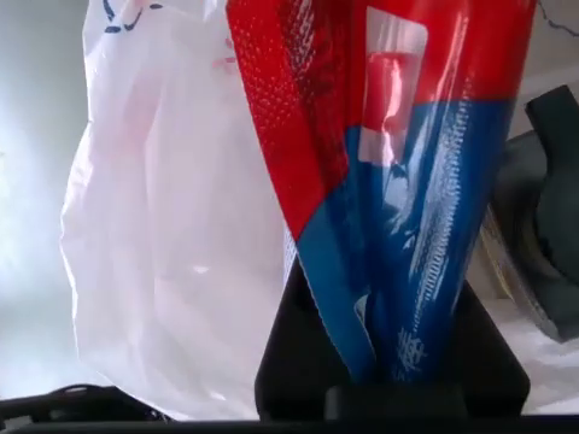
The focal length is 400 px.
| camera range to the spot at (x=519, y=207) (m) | 0.101 |
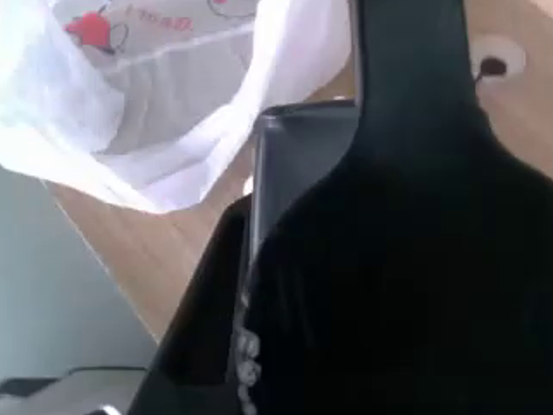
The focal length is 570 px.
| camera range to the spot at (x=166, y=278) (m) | 0.451 |
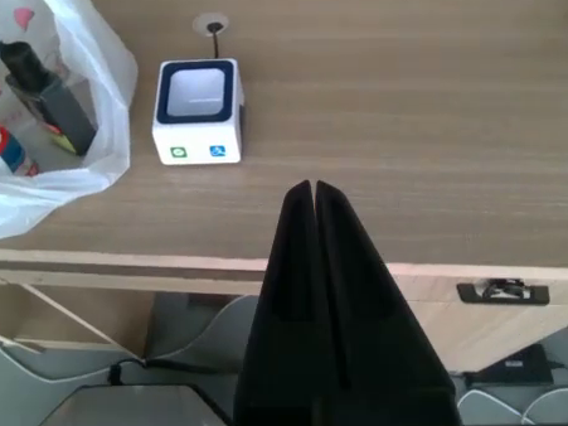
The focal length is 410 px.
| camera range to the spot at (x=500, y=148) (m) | 0.499 |
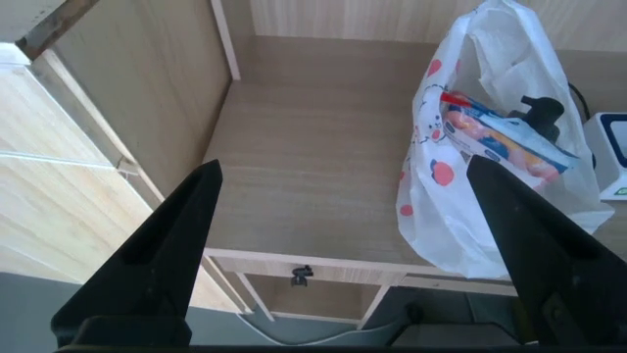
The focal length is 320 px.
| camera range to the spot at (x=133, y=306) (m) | 0.074 |
